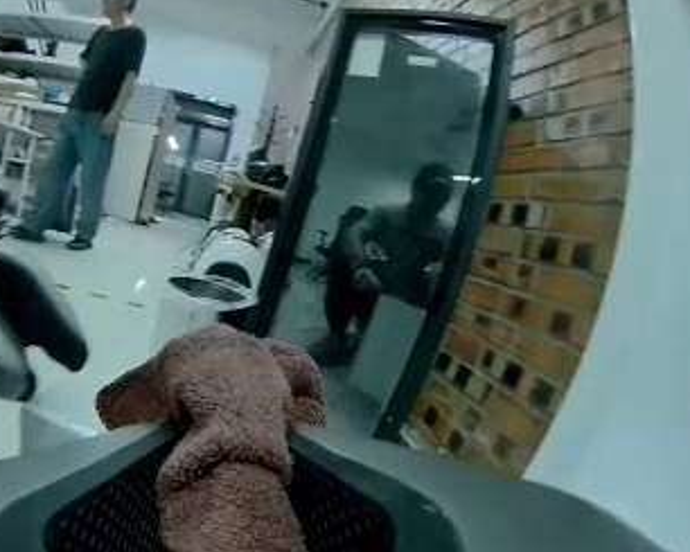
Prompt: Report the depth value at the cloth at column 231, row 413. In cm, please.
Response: 7.7 cm or so.

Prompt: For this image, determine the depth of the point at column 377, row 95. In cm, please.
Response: Depth: 69.5 cm.

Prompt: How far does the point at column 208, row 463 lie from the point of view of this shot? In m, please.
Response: 0.069 m, roughly.

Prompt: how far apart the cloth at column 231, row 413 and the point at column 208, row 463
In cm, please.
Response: 1.3 cm or so.

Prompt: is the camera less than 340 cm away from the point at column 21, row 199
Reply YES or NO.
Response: YES

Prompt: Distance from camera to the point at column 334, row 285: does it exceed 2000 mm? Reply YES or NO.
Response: NO

